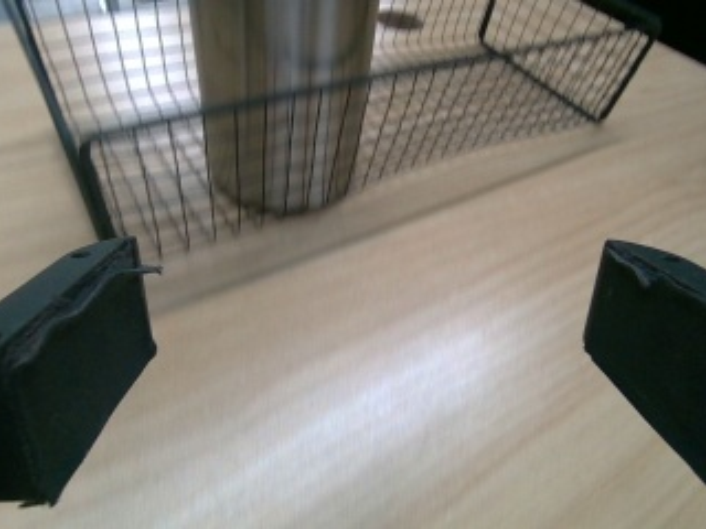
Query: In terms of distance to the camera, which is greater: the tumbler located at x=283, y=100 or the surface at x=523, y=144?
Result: the surface at x=523, y=144
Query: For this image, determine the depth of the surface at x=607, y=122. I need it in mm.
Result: 359 millimetres
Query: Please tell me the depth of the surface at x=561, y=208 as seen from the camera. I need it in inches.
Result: 11.4 inches
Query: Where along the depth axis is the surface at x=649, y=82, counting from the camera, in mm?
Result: 408 millimetres
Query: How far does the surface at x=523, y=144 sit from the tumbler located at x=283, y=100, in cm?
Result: 19.4 centimetres
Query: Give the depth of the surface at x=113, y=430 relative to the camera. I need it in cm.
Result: 17.6 centimetres
